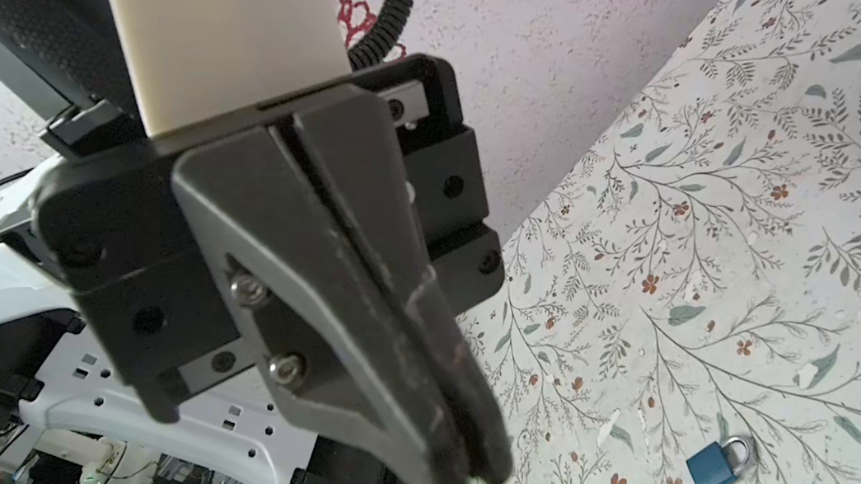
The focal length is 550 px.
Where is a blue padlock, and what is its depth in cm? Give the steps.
Pixel: (713, 470)
Endpoints: (693, 482), (750, 444)
Size in pixels = √((750 − 693)² + (482 − 444)²) = 69 px
Physical size ≈ 4.3 cm
Depth = focal length × physical size / size in pixels = 550 × 4.3 / 69 = 34.3 cm
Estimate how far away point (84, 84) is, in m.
0.165
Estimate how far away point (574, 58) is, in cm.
72.4
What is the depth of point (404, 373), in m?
0.079
